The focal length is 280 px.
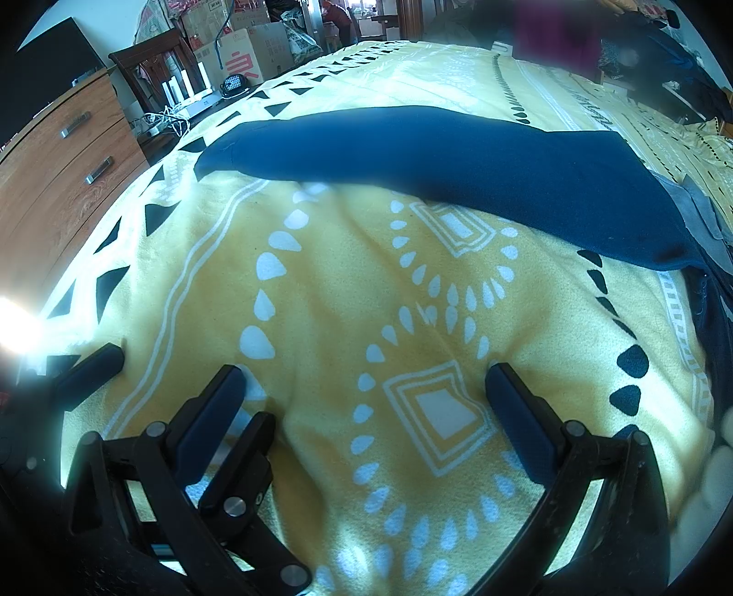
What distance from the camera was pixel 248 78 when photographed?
164.4cm

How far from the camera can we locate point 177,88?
1.287m

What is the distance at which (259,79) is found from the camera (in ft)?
5.559
